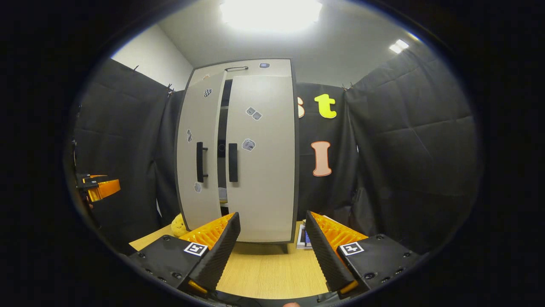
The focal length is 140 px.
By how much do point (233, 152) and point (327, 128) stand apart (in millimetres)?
941

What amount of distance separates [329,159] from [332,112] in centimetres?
50.0

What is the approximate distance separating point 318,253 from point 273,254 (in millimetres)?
612

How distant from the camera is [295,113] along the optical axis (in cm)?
48.4

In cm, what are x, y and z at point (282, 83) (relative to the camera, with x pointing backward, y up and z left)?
(-48.2, 33.6, -3.7)

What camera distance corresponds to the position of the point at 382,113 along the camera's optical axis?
25.66 inches

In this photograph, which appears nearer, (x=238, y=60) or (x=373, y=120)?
(x=238, y=60)

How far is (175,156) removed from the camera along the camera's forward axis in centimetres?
45.7

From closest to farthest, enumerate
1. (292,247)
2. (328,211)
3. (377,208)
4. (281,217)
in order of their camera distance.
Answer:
1. (281,217)
2. (292,247)
3. (377,208)
4. (328,211)

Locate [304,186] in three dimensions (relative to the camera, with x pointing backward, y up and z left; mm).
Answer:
(-1044, -269, -242)

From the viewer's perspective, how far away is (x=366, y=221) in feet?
2.582

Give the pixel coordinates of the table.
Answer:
(268, 273)

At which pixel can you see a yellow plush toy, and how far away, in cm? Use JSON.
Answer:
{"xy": [179, 225], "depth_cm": 50.3}

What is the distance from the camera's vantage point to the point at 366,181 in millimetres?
893

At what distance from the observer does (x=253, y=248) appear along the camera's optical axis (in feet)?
1.774

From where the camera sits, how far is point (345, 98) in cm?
112.6

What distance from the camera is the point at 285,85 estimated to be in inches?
19.03

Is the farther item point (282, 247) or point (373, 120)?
point (373, 120)

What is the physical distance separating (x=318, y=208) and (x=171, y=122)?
1530 millimetres

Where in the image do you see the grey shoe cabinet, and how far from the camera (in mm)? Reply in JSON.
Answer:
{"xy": [242, 153], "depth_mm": 442}
